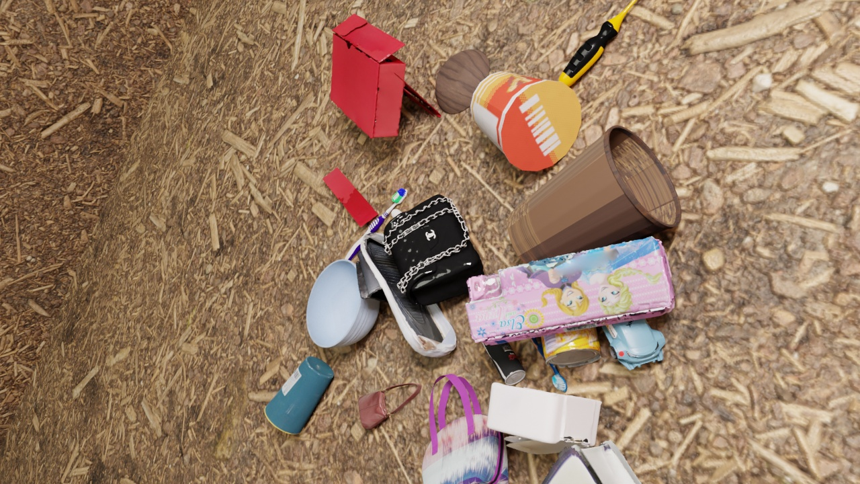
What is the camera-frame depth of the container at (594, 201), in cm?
74.2
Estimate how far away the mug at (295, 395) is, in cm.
108.7
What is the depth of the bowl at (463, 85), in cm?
105.7
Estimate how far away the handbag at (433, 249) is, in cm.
90.6
